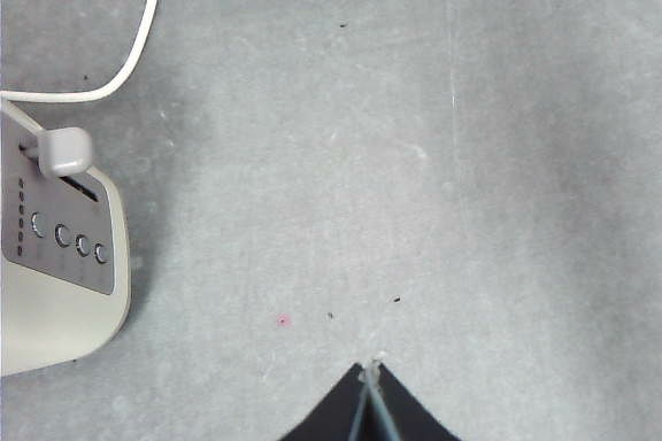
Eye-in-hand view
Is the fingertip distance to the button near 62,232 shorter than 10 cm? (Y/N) N
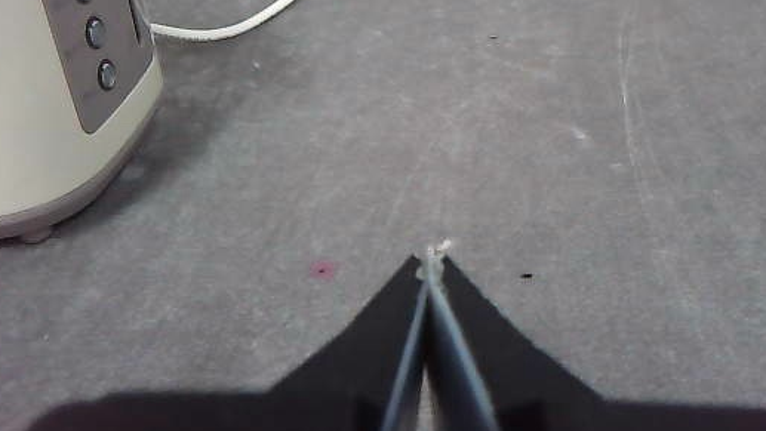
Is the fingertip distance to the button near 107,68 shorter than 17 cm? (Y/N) N
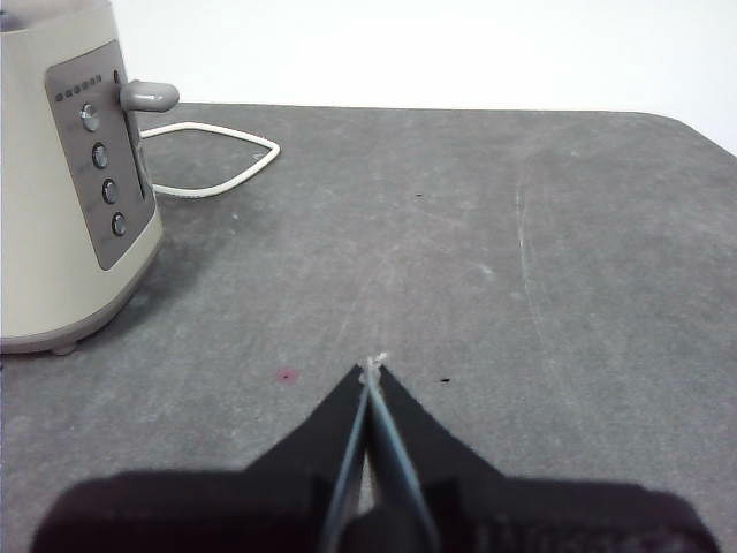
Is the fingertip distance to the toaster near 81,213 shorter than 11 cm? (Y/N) N
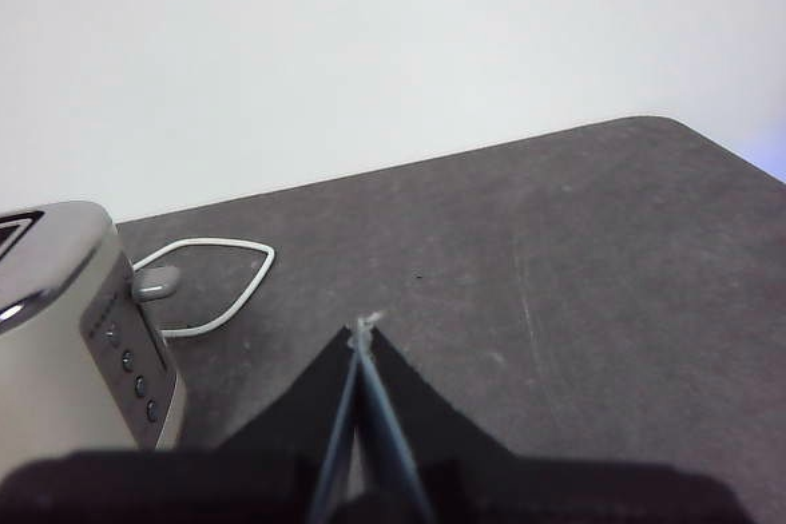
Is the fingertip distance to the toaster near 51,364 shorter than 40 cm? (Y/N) Y
